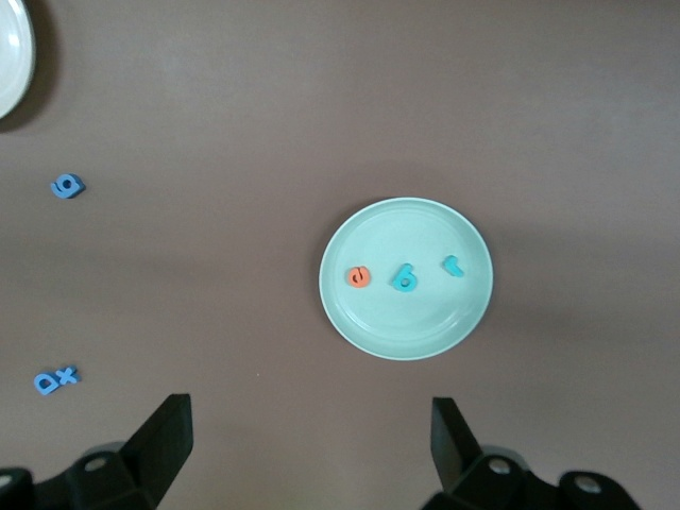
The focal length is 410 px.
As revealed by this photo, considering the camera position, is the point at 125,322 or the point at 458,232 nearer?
the point at 458,232

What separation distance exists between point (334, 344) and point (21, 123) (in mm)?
455

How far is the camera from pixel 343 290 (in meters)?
0.499

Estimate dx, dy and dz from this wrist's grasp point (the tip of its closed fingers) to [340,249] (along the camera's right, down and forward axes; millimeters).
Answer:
(8, -69, 320)

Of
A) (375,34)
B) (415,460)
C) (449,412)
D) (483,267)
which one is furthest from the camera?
(415,460)

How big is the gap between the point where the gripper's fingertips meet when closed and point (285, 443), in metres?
0.463

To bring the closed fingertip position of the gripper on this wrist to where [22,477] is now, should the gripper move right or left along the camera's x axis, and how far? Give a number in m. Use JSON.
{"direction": "left", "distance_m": 0.065}

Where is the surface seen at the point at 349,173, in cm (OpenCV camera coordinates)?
(0.7, -9.4, 46.9)

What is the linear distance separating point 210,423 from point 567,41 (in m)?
0.636

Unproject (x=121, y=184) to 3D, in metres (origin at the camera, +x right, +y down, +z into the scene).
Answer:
(-0.264, -0.086, 0.488)

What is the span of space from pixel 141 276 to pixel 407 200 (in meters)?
0.344

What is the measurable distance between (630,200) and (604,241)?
0.173 ft

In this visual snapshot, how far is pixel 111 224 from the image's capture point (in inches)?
19.77

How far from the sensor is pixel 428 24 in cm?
42.3

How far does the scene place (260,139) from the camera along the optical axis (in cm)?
46.5

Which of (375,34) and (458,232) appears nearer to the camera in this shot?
(375,34)

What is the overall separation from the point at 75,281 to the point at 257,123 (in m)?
0.314

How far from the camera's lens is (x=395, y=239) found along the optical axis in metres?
0.482

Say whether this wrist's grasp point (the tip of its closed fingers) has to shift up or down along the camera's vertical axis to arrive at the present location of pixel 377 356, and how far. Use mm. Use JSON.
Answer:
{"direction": "down", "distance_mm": 62}

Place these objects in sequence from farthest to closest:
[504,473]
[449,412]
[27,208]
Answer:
[27,208]
[449,412]
[504,473]

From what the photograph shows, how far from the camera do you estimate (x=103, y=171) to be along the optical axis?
1.591ft

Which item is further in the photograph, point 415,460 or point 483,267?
point 415,460

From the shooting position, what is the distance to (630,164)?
448 millimetres

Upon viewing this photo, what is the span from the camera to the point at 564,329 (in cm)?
50.4

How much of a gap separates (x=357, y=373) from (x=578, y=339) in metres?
0.280

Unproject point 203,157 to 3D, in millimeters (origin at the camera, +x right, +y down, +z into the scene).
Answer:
(-161, -114, 474)

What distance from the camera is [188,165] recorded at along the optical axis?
1.565 ft
